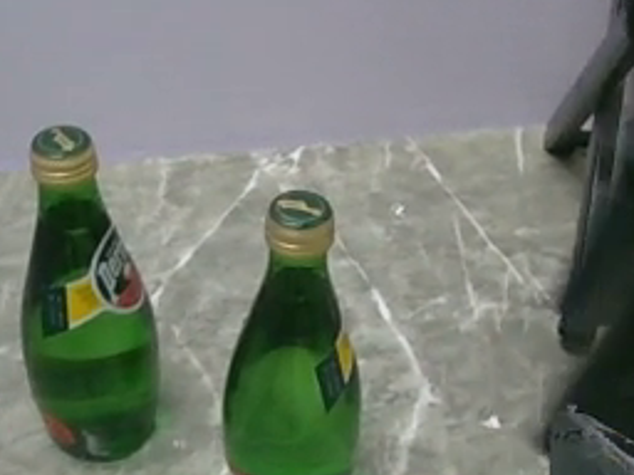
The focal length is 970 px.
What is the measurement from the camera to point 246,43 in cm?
70.2

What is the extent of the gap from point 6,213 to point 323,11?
264mm

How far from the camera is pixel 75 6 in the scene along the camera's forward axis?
659 mm

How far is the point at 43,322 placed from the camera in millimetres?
454

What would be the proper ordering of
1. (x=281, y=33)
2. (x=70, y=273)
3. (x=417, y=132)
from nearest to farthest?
(x=70, y=273)
(x=281, y=33)
(x=417, y=132)

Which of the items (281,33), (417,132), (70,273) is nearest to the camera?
(70,273)

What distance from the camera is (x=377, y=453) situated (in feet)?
1.733

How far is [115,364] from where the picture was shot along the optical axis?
18.60 inches

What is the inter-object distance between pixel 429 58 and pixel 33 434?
40.2 centimetres

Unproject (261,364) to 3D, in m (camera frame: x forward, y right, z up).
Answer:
(0.425, -0.025, -0.056)

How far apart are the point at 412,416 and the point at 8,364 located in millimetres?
239

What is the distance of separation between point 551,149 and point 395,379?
28.1 cm

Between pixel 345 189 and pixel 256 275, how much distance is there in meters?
0.115

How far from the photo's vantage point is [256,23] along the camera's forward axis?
27.34 inches

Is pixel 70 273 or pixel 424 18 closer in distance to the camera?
pixel 70 273

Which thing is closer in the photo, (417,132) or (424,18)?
(424,18)

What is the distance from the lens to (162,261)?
2.112ft

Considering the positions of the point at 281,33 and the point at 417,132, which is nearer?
the point at 281,33

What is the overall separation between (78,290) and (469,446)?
23.4cm

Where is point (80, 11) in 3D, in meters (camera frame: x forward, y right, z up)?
(0.662, -0.159, 0.151)

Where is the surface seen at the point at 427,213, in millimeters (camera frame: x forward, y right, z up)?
(698, 78, 16)

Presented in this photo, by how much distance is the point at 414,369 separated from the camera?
580 mm

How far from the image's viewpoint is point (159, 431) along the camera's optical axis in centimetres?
53.4
